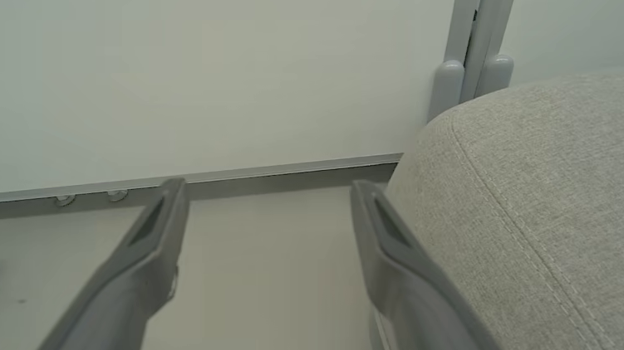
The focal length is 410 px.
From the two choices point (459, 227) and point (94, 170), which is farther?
point (94, 170)

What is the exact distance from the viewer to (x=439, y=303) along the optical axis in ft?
0.251

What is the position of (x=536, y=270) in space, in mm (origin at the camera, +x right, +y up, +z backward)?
(115, -50, -230)

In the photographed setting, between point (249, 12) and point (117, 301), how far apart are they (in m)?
0.503

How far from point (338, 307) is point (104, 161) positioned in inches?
16.85

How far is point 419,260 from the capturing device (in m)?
0.086

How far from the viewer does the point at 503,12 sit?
0.568 m

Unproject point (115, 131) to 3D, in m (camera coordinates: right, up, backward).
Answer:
(-0.304, 0.067, -0.596)

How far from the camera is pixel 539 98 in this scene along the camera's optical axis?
319mm

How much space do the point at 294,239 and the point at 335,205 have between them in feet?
0.330

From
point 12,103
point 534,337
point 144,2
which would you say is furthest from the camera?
point 12,103

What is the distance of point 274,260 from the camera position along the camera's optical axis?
63.2 cm

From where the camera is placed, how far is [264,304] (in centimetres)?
57.7

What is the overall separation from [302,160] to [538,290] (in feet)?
1.587

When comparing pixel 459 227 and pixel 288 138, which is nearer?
pixel 459 227

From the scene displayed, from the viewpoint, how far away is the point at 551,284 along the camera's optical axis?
0.221 meters

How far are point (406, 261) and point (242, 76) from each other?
0.523 m

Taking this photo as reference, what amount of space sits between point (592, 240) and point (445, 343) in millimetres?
194

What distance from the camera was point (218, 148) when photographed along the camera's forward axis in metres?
0.645

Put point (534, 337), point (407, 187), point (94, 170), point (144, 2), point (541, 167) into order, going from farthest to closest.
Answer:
point (94, 170)
point (144, 2)
point (407, 187)
point (541, 167)
point (534, 337)

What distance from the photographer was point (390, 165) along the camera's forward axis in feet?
2.495

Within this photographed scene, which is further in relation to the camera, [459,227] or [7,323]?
[7,323]

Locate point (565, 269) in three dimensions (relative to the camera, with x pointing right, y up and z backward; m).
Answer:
(0.125, -0.047, -0.222)
